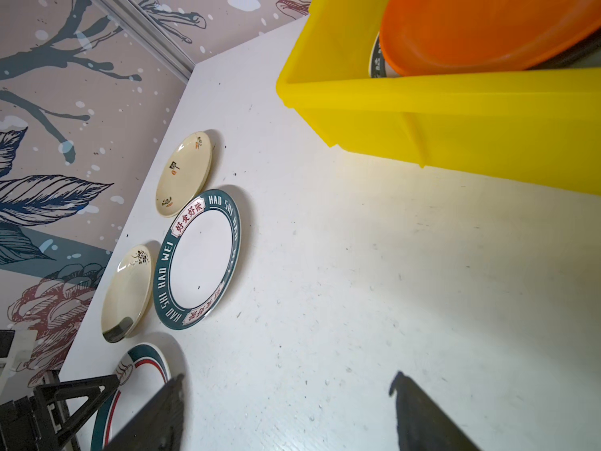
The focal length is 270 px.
required lateral move for the yellow plastic bin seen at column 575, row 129	Right.
required lateral move for the orange plate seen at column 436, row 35	Right.
forward distance from the jaw tips along the tool axis to the orange plate	18 cm.
the yellow plastic bin along-axis offset from the jaw tips	7 cm.
Tool tip up/down in camera frame to the yellow plastic bin	Up.
